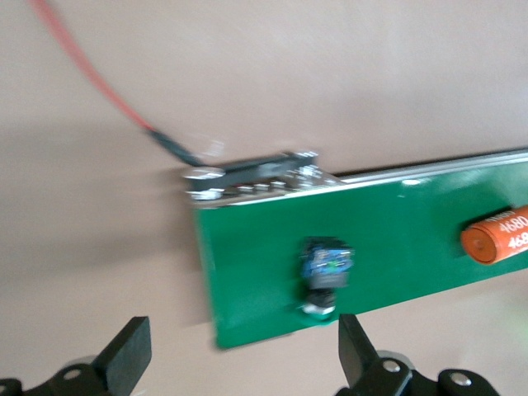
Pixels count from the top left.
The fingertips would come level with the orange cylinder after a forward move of 16.1 centimeters.
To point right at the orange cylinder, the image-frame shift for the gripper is up.
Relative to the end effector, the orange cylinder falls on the right.
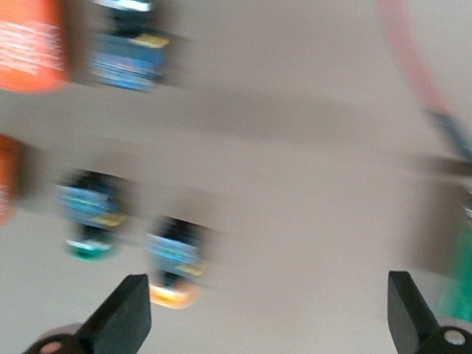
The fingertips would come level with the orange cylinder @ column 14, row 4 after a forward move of 12.5 centimeters.
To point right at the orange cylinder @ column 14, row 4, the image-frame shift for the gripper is up.
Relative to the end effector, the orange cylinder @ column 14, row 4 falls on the left.
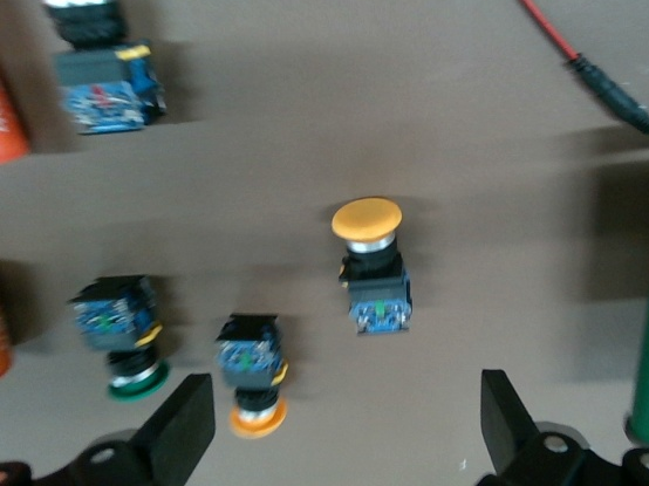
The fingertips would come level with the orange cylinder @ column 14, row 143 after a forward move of 8.1 centimeters.
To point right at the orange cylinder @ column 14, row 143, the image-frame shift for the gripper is up.
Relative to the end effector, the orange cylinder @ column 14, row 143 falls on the left.
